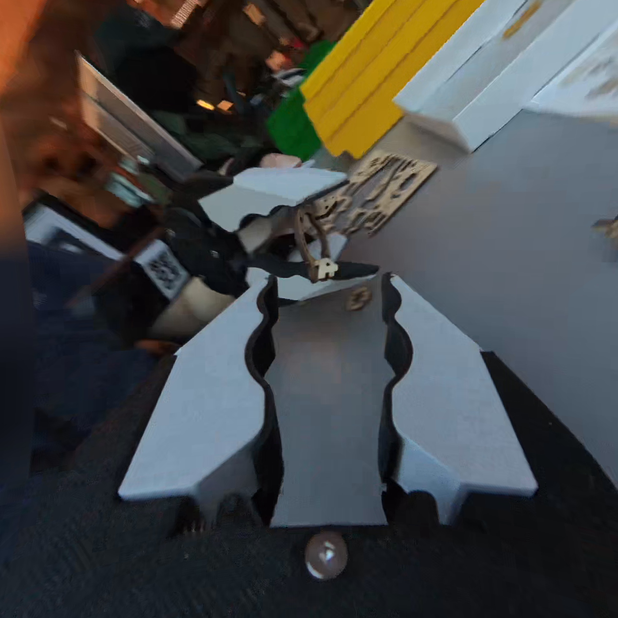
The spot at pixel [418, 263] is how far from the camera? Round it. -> 26 centimeters
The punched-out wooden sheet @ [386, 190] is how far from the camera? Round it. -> 36 centimeters
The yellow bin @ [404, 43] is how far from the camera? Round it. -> 41 centimeters
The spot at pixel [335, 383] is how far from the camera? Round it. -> 25 centimeters
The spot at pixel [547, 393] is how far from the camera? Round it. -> 14 centimeters
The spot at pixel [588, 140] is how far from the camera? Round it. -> 20 centimeters
